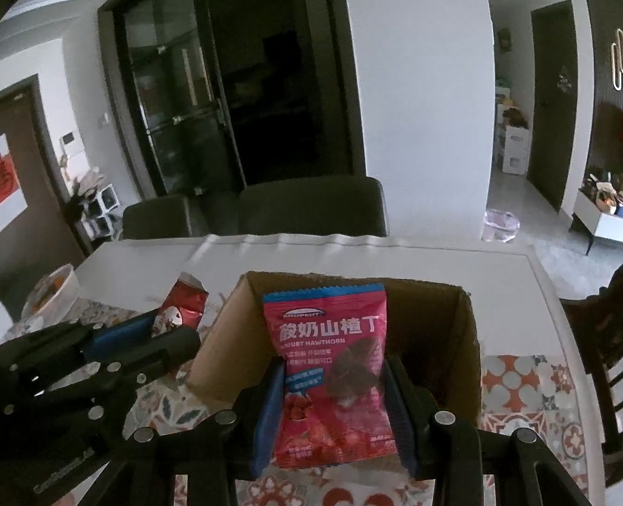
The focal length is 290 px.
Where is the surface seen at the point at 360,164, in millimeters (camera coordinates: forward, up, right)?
(1283, 420, 220)

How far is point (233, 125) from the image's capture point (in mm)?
1484

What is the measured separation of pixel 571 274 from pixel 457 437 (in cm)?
206.4

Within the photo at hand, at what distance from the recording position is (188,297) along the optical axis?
0.455ft

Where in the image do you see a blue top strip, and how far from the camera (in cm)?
(325, 292), 12.7 cm

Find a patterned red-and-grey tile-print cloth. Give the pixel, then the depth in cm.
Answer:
(530, 412), 23.4 cm

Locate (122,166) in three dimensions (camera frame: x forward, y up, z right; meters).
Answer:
(1.659, 0.654, -1.356)

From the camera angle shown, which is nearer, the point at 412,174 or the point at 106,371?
the point at 106,371

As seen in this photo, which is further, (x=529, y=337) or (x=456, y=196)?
(x=456, y=196)

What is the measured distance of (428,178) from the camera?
1.23 meters

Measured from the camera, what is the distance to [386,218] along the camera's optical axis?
640 millimetres

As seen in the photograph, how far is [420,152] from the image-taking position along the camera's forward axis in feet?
3.82

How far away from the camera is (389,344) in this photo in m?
0.31

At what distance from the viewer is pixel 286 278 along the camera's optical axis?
11.70 inches

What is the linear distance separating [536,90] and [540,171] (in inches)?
37.95

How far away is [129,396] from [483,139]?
4.532ft

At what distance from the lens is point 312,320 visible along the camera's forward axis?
120mm

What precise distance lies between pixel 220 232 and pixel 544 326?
6.320 ft

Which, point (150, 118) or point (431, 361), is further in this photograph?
point (150, 118)
